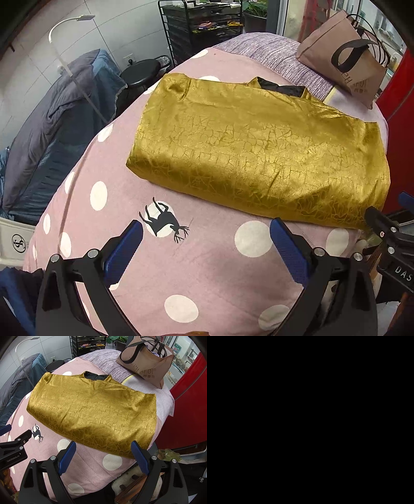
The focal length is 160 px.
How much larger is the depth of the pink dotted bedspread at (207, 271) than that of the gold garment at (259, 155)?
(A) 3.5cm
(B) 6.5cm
A
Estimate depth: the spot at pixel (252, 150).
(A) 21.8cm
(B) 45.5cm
A
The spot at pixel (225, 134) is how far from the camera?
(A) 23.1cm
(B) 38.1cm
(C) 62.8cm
A
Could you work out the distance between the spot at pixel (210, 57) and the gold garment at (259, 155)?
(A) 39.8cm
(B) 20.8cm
A
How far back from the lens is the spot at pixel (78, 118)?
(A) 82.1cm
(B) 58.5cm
B
